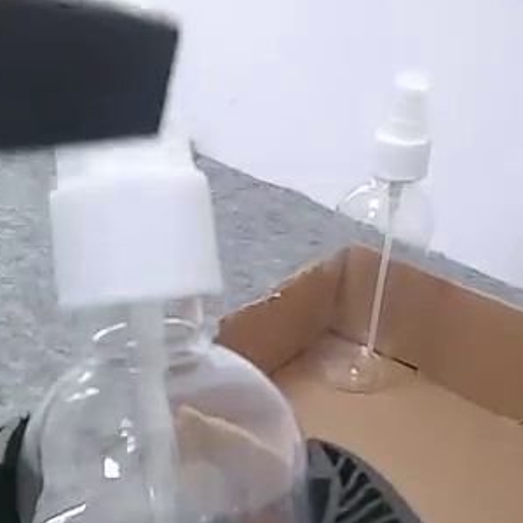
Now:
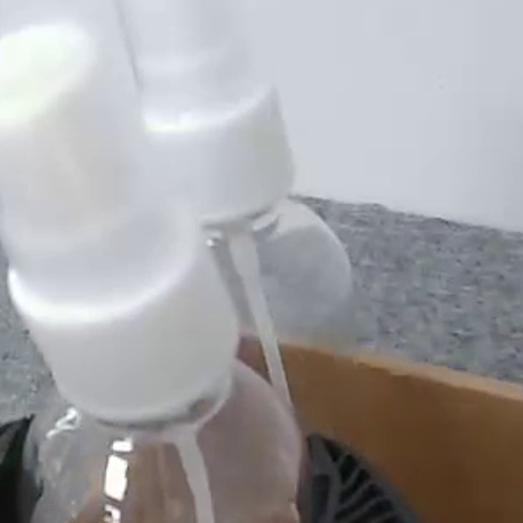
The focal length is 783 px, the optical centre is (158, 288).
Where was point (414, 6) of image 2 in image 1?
[492, 144]
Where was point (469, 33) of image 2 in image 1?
[518, 167]
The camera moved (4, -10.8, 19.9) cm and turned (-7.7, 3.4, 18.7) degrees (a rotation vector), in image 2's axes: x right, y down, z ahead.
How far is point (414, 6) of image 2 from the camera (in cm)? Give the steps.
Same point in image 1: (492, 144)
Lens distortion: small
Corrected for the turn = (492, 144) rotated by (7.7, -3.4, -18.7) degrees = (370, -58)
Parallax in y = -58 - 6 = -64 px
Pixels from centre = -58 - 288 = -346 px
Depth = (focal length * move down - pixels from centre * move ahead) / parallax = (783 * (-10.8) - (-346) * 19.9) / (-64) = (-8456.4 - (-6885.4)) / (-64) = -1571 / (-64) = 24.5 cm
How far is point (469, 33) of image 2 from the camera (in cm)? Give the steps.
Same point in image 1: (518, 167)
Lens distortion: small
Corrected for the turn = (518, 167) rotated by (7.7, -3.4, -18.7) degrees = (402, -43)
Parallax in y = -43 - 33 = -76 px
Pixels from centre = -43 - 288 = -331 px
Depth = (focal length * move down - pixels from centre * move ahead) / parallax = (783 * (-10.8) - (-331) * 19.9) / (-76) = (-8456.4 - (-6586.9)) / (-76) = -1869.5 / (-76) = 24.6 cm
